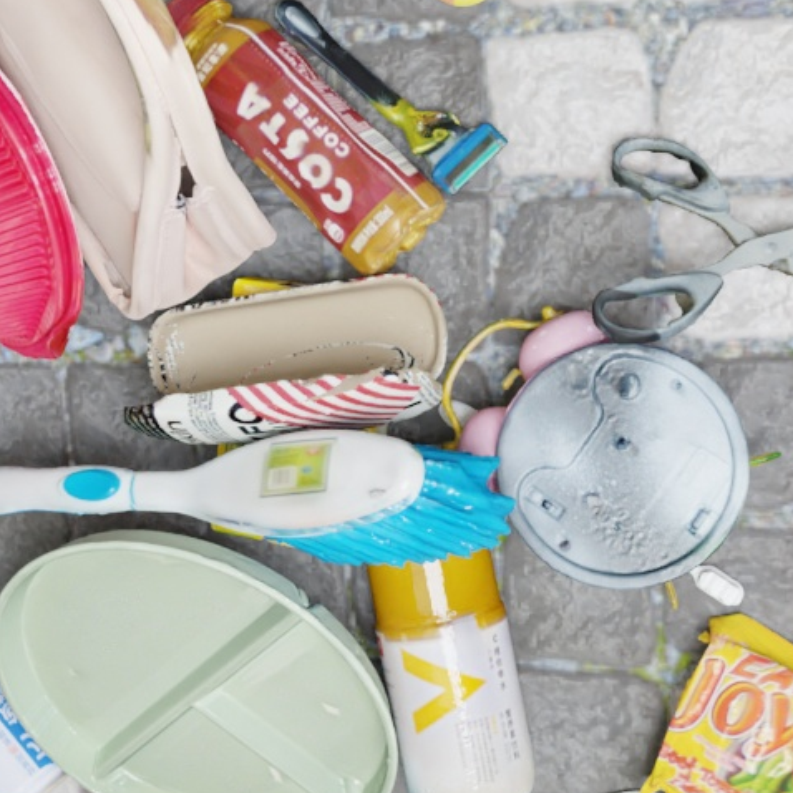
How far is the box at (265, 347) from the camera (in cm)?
76.3
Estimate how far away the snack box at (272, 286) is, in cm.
81.4
